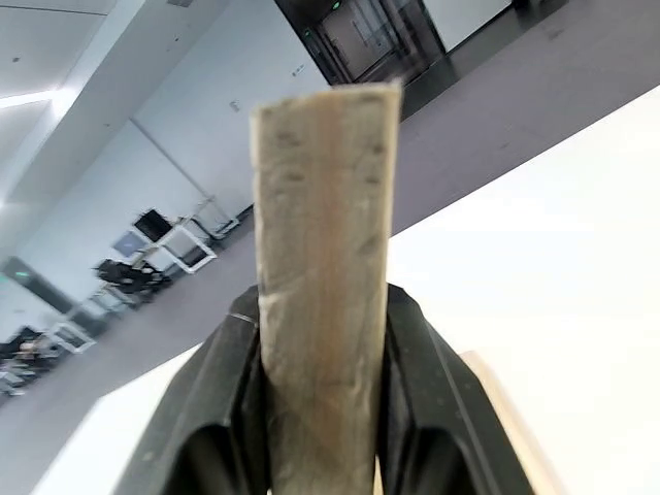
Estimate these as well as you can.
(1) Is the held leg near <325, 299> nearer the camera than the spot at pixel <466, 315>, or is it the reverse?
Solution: the held leg near <325, 299>
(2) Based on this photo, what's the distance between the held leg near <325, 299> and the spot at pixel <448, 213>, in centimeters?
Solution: 39.7 cm
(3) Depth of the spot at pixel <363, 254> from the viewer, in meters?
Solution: 0.059 m
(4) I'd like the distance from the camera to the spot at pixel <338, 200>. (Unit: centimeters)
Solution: 5.9 cm
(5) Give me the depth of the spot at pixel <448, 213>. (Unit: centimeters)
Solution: 41.6 cm
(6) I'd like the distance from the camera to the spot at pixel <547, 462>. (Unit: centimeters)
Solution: 16.9 cm
